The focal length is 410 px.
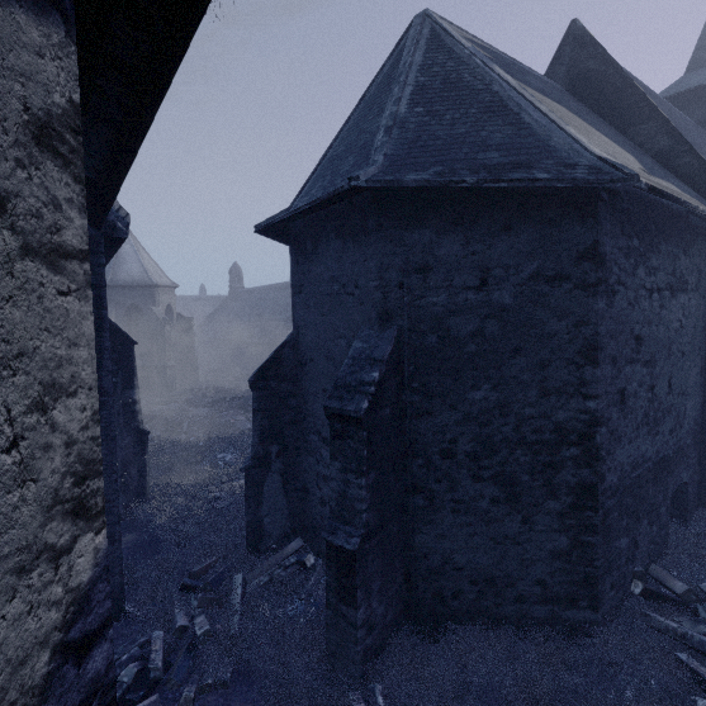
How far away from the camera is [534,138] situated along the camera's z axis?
6189mm

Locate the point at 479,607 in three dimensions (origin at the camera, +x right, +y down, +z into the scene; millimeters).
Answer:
(2026, 4062, 6783)

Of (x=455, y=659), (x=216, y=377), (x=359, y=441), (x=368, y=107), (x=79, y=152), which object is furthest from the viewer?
(x=216, y=377)

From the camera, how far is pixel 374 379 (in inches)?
232

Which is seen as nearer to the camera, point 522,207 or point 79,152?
point 79,152

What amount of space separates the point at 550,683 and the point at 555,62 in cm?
1507

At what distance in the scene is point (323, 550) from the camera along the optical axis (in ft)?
27.8

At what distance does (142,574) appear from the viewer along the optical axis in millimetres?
8306

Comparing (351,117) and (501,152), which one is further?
(351,117)

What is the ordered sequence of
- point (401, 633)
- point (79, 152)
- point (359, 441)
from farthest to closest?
point (401, 633) > point (359, 441) > point (79, 152)

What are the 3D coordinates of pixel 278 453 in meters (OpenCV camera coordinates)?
(-1.60, 2.11, 8.74)

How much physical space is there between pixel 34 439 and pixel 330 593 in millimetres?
5645

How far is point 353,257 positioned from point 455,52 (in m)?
4.58

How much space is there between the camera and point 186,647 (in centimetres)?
651

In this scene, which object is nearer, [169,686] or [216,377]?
[169,686]

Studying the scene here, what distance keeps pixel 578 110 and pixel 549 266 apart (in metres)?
5.83

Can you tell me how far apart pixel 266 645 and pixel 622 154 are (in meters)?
10.6

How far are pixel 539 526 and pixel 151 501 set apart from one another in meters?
9.87

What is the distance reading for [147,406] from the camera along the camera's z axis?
24249 mm

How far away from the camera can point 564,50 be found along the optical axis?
11754 mm

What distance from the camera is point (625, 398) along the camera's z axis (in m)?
6.91

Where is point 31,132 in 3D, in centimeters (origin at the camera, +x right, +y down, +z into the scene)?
(-123, -84, 148)

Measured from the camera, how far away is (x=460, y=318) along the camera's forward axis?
6.32 metres
